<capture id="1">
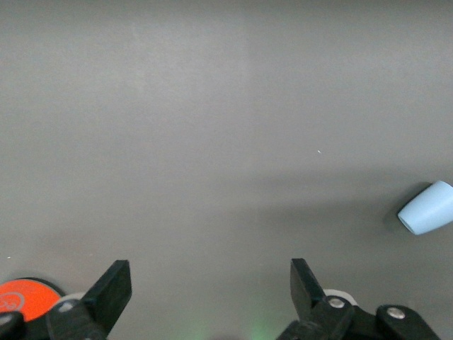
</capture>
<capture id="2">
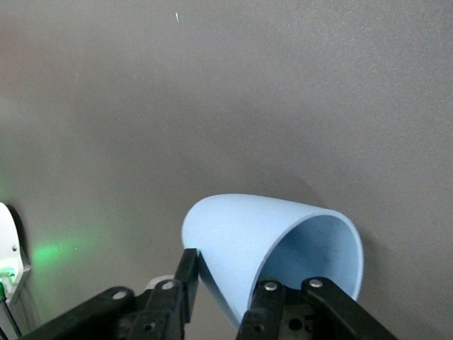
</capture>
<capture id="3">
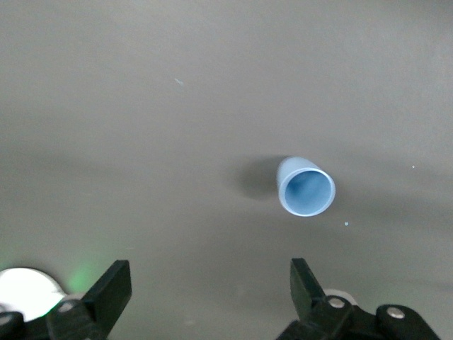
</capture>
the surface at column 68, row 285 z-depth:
60 cm
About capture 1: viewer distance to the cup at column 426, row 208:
53 cm
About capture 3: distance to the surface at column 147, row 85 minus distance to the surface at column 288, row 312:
-15 cm
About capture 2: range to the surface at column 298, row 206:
15 cm
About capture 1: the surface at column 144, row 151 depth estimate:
56 cm
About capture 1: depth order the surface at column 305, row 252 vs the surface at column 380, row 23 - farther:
The surface at column 305, row 252
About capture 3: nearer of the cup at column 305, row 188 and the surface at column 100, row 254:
The cup at column 305, row 188
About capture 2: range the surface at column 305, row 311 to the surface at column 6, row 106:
60 cm
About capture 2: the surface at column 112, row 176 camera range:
32 cm
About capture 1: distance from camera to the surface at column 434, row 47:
52 cm
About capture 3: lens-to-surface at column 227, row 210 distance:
53 cm
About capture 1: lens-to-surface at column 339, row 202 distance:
59 cm
